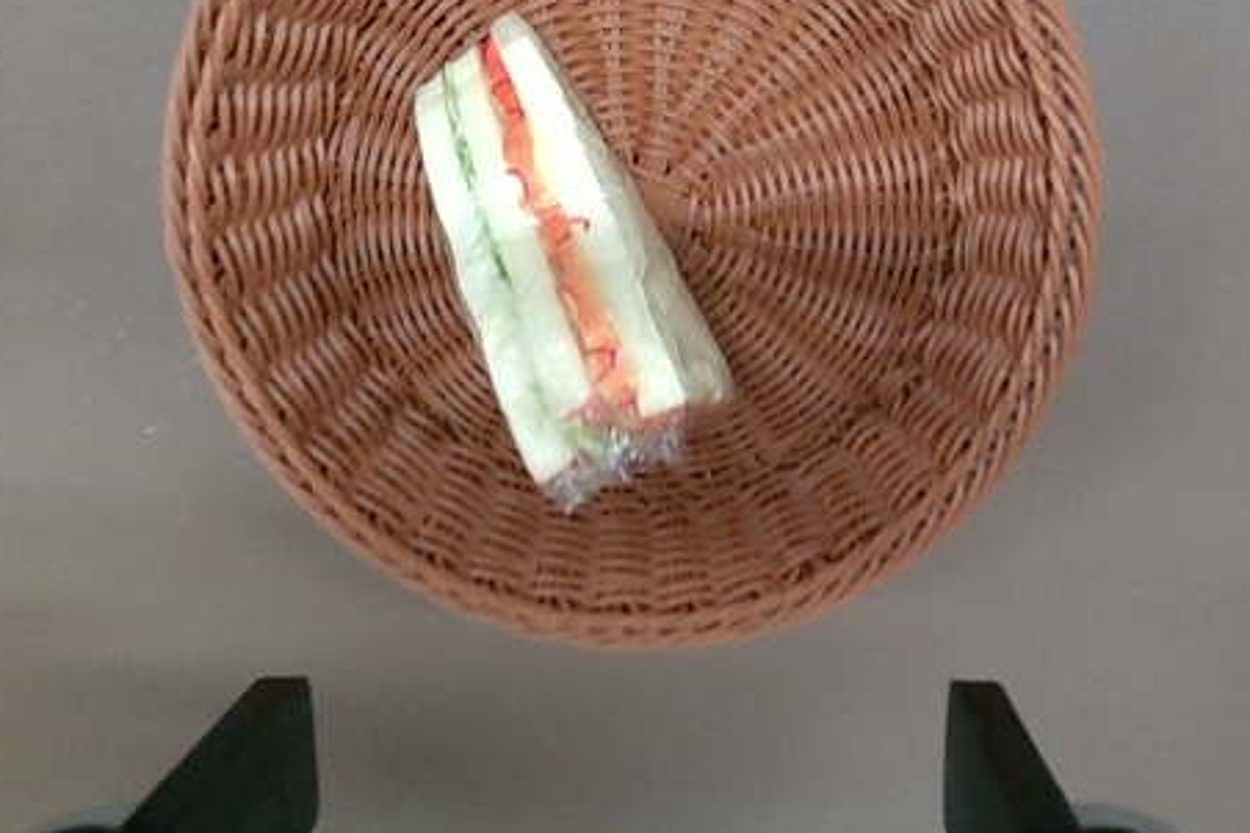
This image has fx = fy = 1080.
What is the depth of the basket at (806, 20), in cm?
33.2
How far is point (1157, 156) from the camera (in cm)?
38.4
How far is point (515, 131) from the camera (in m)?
0.315
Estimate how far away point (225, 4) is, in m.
0.315
